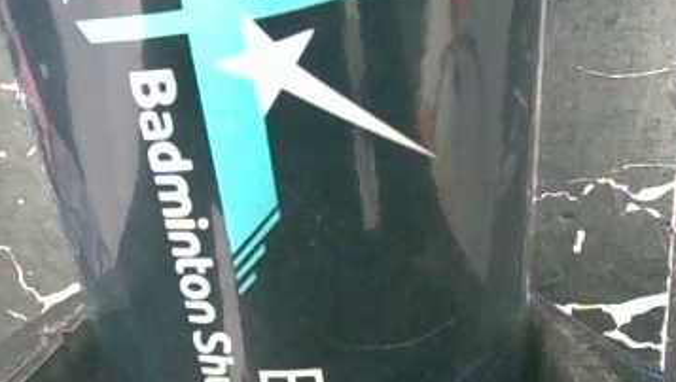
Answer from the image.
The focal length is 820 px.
> How far from the camera would you say the spot at 413,267 is?
0.090 metres.
> What's the camera's distance to the spot at 379,297?
0.090 metres.
> how far apart the spot at 413,267 and the spot at 296,365
0.018 metres.
> Based on this photo, what's the distance between the spot at 379,297 and the spot at 616,76?
0.187 metres.
> From this vantage point, how far off is the spot at 334,210?
0.084 metres.
> Kindly provide the distance between the spot at 334,210 and the spot at 12,174.
0.262 metres.
